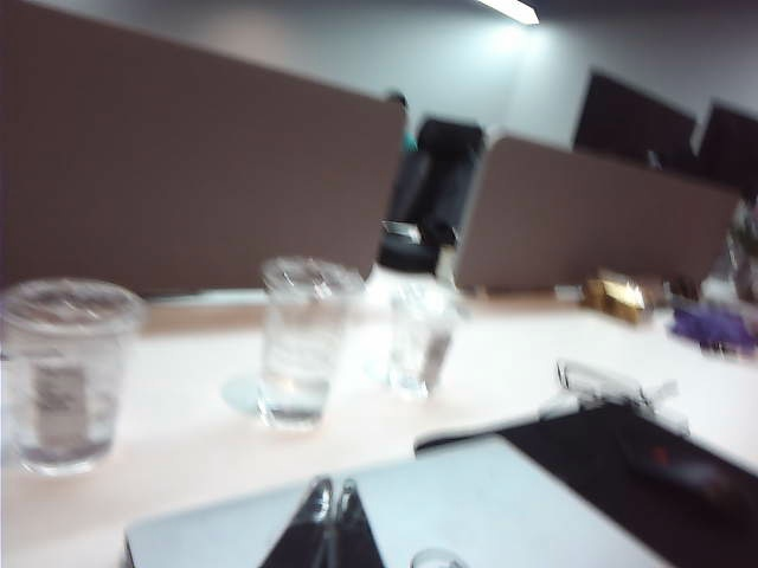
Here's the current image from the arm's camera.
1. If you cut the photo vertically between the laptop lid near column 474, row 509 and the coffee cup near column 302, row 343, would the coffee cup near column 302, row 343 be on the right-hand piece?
no
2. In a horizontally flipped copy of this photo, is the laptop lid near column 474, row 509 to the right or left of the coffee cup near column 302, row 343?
left
